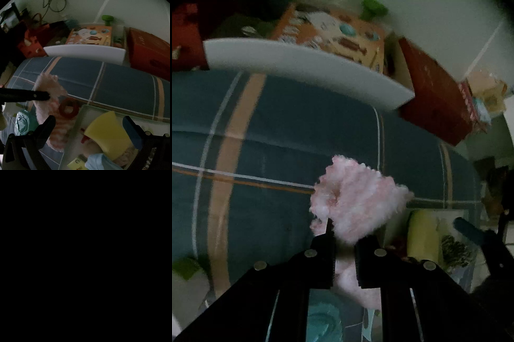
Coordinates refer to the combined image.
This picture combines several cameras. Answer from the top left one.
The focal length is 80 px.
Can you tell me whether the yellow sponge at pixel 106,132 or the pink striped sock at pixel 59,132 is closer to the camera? The yellow sponge
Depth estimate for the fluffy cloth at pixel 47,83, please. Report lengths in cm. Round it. 15 cm
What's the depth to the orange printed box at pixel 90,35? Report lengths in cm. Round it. 35 cm
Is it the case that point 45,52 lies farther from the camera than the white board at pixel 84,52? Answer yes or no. Yes
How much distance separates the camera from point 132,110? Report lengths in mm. 186 mm
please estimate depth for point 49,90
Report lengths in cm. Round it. 15 cm
